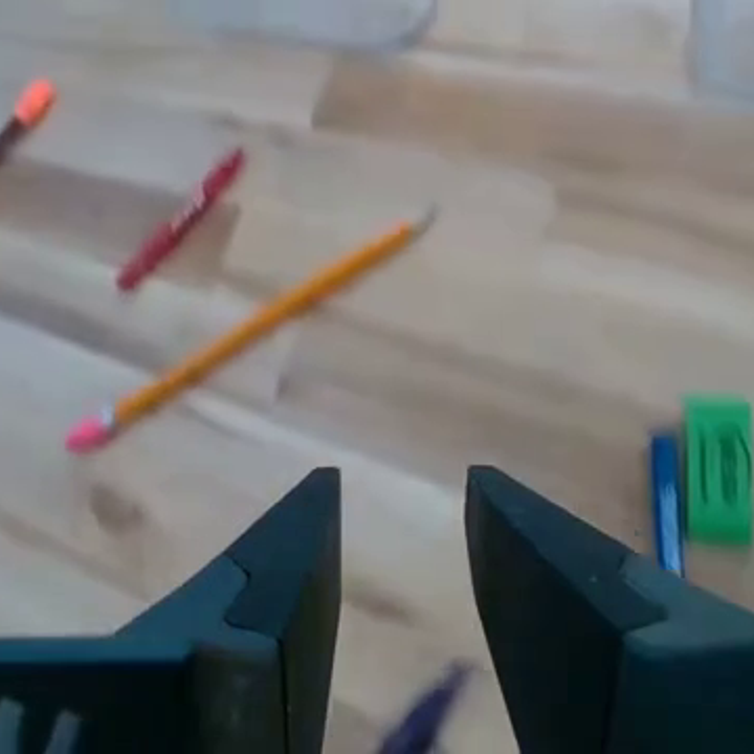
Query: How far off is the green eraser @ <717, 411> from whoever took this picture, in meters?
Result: Around 0.230 m.
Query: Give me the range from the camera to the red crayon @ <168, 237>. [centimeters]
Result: Somewhere near 33.1 cm.
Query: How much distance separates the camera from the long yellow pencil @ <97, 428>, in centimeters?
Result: The depth is 32.6 cm.
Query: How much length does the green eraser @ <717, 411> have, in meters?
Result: It comes to about 0.049 m.
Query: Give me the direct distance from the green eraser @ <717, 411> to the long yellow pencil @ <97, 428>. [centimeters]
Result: Somewhere around 26.4 cm.
